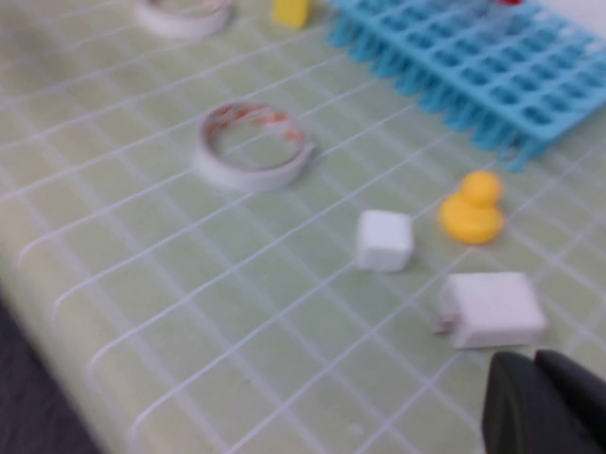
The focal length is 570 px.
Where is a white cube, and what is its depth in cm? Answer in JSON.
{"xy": [385, 241], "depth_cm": 40.6}
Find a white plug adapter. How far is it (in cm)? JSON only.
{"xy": [492, 310], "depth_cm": 37.8}
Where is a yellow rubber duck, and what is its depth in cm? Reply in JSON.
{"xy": [472, 209], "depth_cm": 44.6}
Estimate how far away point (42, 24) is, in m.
0.554
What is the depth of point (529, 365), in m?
0.104
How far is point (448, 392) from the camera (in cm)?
36.7
